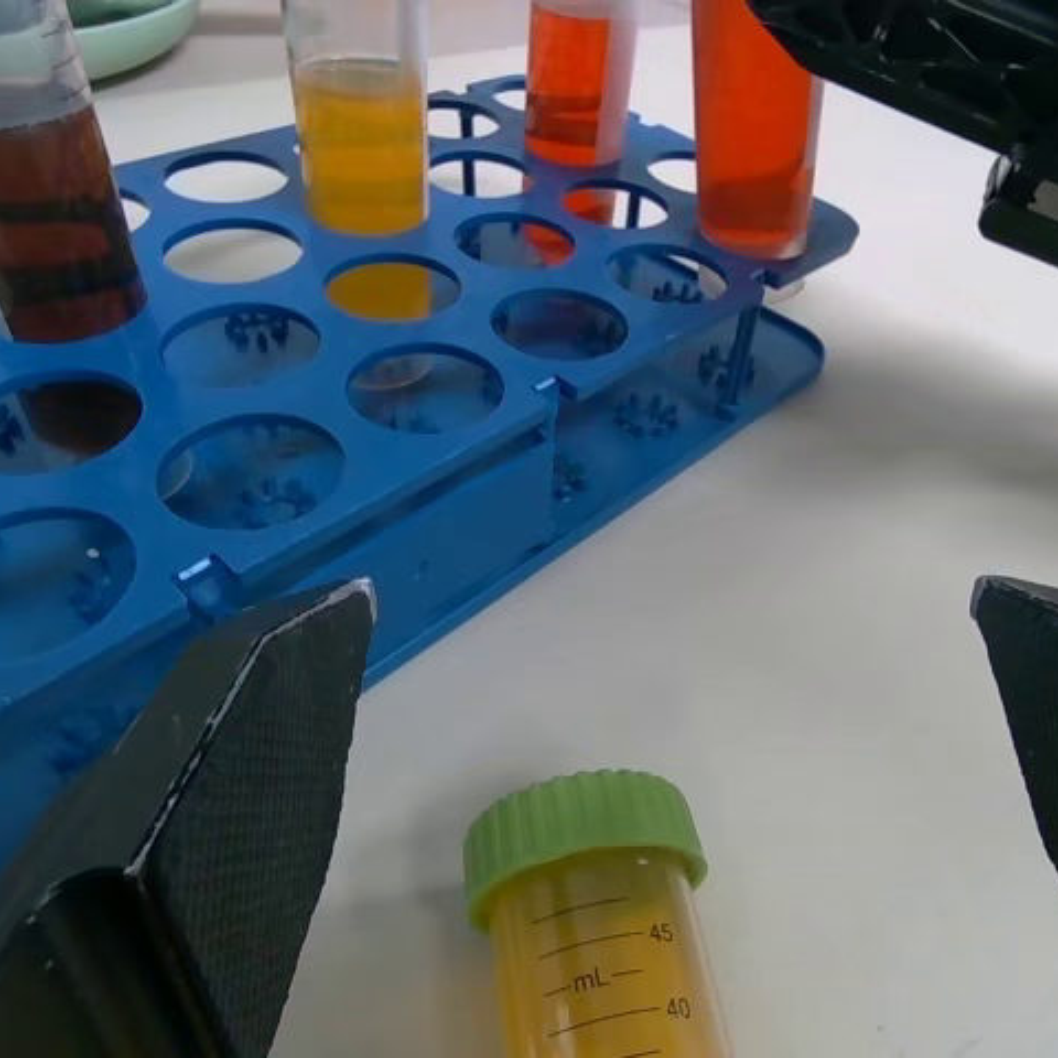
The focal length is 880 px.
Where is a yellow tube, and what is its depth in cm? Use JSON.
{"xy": [596, 935], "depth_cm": 12.3}
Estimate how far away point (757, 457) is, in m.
0.231
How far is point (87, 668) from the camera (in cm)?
11.7
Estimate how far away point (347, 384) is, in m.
0.165
